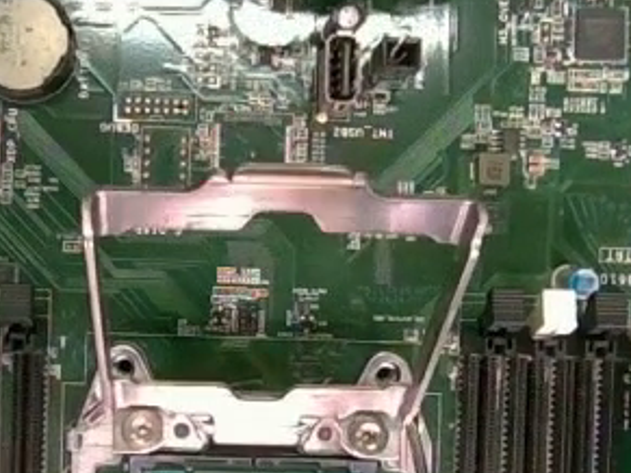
> Could you work out the distance between the green motherboard @ x=562, y=172 and the spot at pixel x=395, y=148 (m)?
About 0.037 metres apart.
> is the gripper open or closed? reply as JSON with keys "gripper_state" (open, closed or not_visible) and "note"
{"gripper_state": "not_visible", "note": "No fingers or jaws are in view, so can't tell if it's open or closed."}
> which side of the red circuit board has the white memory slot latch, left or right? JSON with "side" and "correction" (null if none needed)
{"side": "right", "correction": "The circuit board is green, not red."}
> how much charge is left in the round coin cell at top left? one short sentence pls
Can't tell its charge from a photo.
> What's the camera's distance to the green motherboard @ x=562, y=172 (m)?
Roughly 0.195 metres.
> The spot at pixel x=282, y=463 closer than 0.1 metres to the lens? Return a boolean.
False
